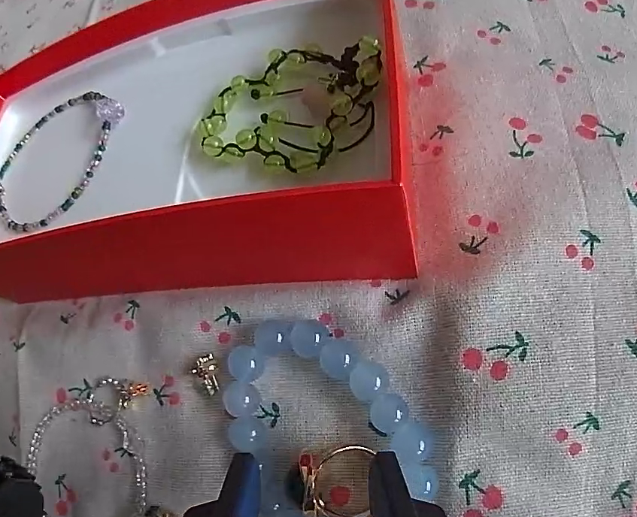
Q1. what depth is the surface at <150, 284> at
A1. 15.2 cm

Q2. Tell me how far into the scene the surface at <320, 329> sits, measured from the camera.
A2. 13.8 cm

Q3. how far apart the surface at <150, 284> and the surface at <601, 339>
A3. 14.5 cm

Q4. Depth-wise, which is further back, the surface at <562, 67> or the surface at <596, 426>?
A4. The surface at <562, 67>

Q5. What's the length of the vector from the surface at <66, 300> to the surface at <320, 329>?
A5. 11.1 cm

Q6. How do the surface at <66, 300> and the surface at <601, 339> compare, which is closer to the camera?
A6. The surface at <601, 339>

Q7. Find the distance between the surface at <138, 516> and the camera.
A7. 13.4 cm

